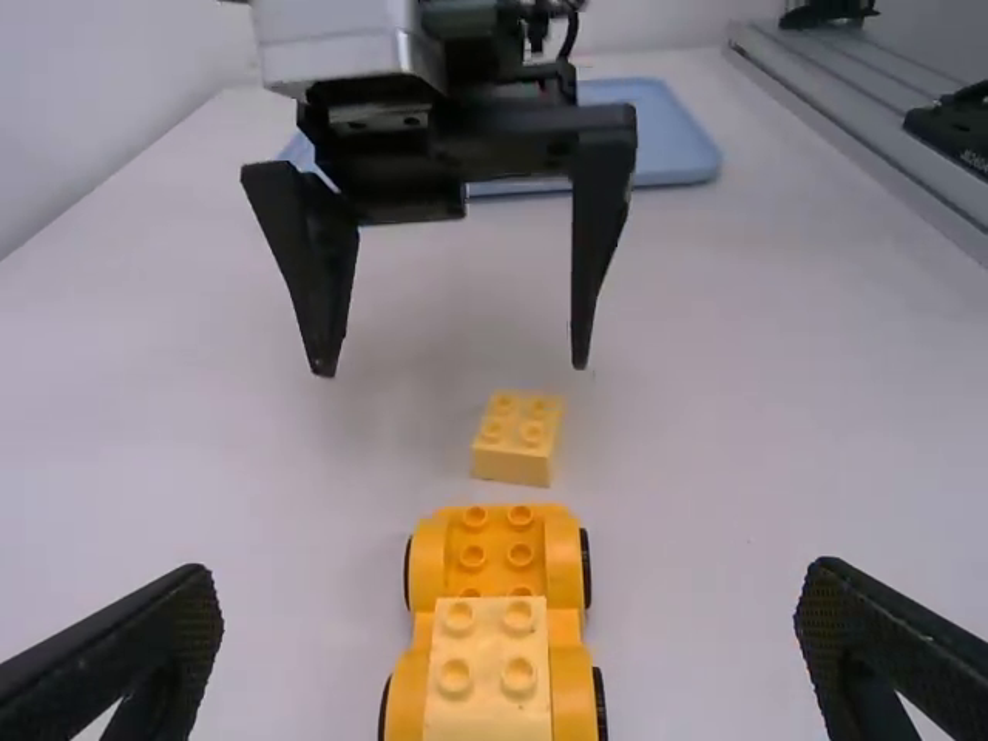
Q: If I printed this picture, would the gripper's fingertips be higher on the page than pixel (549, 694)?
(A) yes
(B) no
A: A
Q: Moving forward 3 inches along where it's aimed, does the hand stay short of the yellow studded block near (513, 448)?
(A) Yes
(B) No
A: A
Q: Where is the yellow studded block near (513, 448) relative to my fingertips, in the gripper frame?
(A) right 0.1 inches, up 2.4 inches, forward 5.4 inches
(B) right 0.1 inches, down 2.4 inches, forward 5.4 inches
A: B
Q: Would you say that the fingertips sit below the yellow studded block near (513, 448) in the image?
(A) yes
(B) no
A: A
